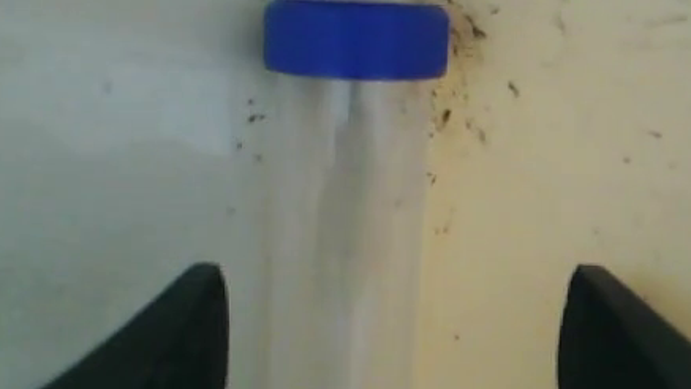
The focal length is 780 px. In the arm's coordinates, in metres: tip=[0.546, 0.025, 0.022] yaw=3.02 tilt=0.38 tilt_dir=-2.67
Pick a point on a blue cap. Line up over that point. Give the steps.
Blue cap: at (317, 37)
Going straight down, the gripper lands at: (372, 284)
Gap right in the picture ≈ -0.011 m
Gap up in the picture ≈ 0.044 m
Picture right, in the arm's axes = (cos(yaw), sin(yaw)) = (cos(3.02), sin(3.02)) = (-0.993, 0.121)
Picture up, in the arm's axes = (-sin(yaw), cos(yaw)) = (-0.121, -0.993)
Move = gap right × picture right + gap up × picture up = -0.011 × (-0.993, 0.121) + 0.044 × (-0.121, -0.993) = (0.006, -0.045) m
Target = tip + move = (0.546, 0.025) + (0.006, -0.045) = (0.552, -0.020) m
Length of the move = √(0.006² + (-0.045)²) = 0.045 m
Lined up before moving (within 0.02 m)? 0.045 ≥ 0.02, so no
